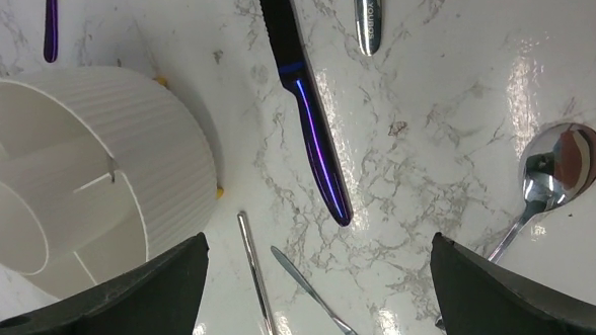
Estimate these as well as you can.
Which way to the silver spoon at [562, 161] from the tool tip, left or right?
right
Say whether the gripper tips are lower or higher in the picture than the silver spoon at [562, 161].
lower
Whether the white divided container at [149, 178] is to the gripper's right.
no
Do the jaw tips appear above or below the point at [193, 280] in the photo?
above
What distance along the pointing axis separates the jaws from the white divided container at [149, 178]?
6.2 centimeters
